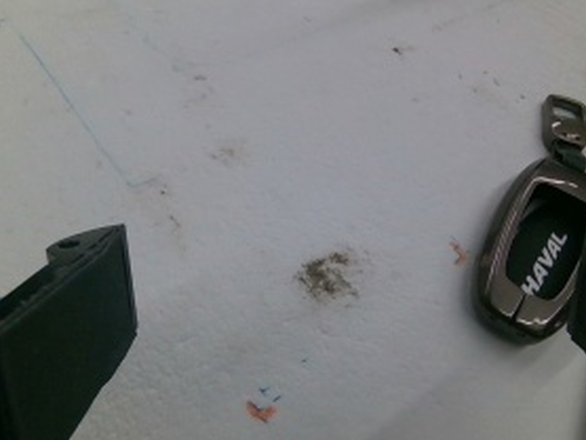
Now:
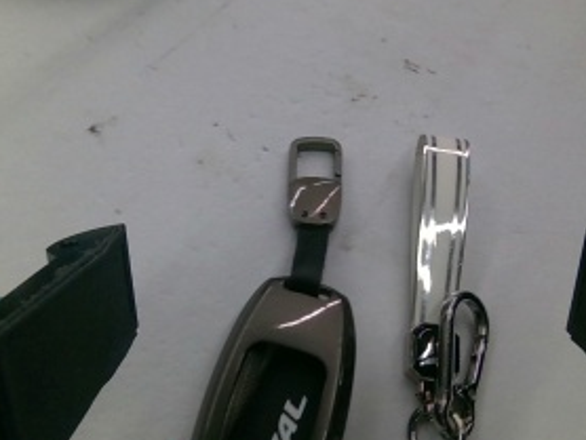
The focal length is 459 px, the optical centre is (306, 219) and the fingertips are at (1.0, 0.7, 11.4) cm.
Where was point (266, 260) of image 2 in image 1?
[525, 158]
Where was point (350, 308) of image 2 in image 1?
out of view
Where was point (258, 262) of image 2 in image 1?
[521, 157]
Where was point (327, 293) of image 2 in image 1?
out of view
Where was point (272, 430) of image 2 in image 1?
[542, 246]
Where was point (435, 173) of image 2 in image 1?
out of view
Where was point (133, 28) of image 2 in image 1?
[423, 1]
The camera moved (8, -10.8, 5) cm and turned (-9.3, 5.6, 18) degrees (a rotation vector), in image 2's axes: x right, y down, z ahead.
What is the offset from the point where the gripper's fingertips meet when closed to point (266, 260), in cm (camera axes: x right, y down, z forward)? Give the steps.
Same point in image 1: (525, 158)
Lens distortion: small
With the camera's turn undone = (525, 158) rotated by (9.3, -5.6, -18) degrees = (441, 25)
Shift in y = 25 - 260 = -235 px
Pixels from centre = 25 - 219 = -194 px
Depth = (focal length * move down - pixels from centre * move ahead) / shift = (459 * (-10.8) - (-194) * 5) / (-235) = (-4957.2 - (-970)) / (-235) = -3987.2 / (-235) = 17.0 cm
Right of the camera = (x - centre x) * depth / focal length = (266 - 306) * 17.0 / 459 = -1.5 cm
Down from the camera = (y - centre y) * depth / focal length = (260 - 219) * 17.0 / 459 = 1.5 cm
Offset = (right, down, depth) - fingertips = (-1.5, 1.5, 17.0) - (1.0, 0.7, 11.4) = (-2.5, 0.8, 5.6) cm
Would the fingertips close on that exact spot? no
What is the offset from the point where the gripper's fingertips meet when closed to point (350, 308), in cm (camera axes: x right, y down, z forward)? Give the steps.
Same point in image 1: out of view, so can't triangulate
Estimated depth ≈ 14.8 cm
Right of the camera = (x - centre x) * depth / focal length = (350 - 306) * 14.8 / 459 = 1.4 cm
Down from the camera = (y - centre y) * depth / focal length = (308 - 219) * 14.8 / 459 = 2.9 cm
Offset = (right, down, depth) - fingertips = (1.4, 2.9, 14.8) - (1.0, 0.7, 11.4) = (0.4, 2.2, 3.4) cm
Would the fingertips close on that exact spot? no
